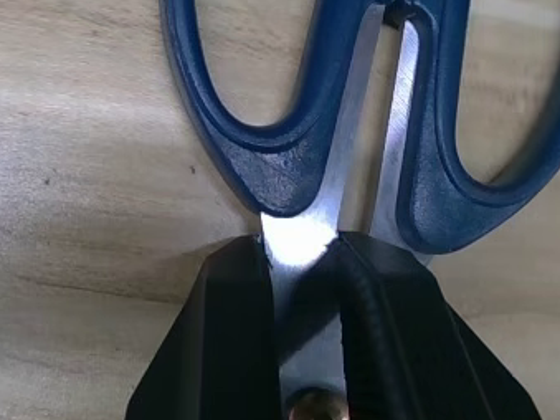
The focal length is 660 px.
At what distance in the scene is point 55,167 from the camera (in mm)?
101

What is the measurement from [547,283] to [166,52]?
0.08m

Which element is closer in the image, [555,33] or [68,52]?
[68,52]

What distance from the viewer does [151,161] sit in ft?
0.34

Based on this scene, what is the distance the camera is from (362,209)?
111 mm

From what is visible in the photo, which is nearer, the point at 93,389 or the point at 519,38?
the point at 93,389

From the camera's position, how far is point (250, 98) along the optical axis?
0.11m

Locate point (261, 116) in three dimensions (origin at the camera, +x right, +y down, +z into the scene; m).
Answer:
(-0.003, -0.016, 0.110)

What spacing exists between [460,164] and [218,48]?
45mm

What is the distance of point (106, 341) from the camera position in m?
0.10

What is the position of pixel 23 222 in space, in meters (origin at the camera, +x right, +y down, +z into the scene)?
(-0.040, 0.002, 0.099)

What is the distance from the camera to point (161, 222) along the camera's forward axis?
0.344ft

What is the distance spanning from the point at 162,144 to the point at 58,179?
0.057 ft

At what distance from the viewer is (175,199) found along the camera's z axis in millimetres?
106

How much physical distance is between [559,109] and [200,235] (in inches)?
2.67

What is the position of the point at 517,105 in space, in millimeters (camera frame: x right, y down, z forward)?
(44, -19, 123)

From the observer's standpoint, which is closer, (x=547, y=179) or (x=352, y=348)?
(x=352, y=348)

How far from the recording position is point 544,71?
0.408ft

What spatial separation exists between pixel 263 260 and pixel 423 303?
0.03 metres

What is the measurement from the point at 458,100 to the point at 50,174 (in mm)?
72

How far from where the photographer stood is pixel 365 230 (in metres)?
0.11
